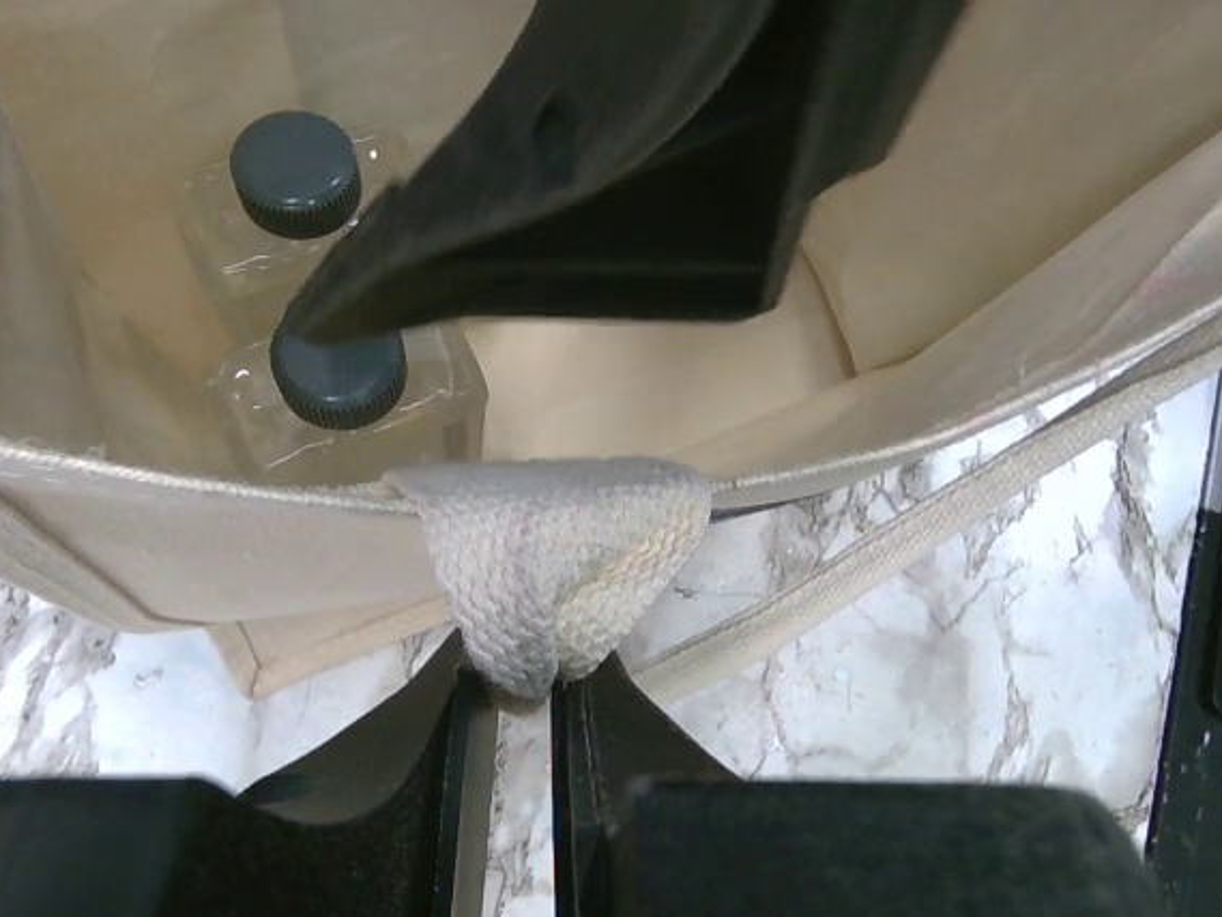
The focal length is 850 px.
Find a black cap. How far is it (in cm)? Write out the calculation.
Pixel: (293, 162)
Endpoints: (295, 112), (295, 239)
Apparent size = 239 - 112 = 127 px
True size ≈ 3.6 cm
Distance from the camera = focal length × true size / apparent size = 850 × 3.6 / 127 = 24.1 cm
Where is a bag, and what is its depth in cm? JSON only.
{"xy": [69, 106], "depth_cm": 22.8}
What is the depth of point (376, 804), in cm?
6.8
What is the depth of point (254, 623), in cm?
37.1
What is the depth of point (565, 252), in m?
0.120
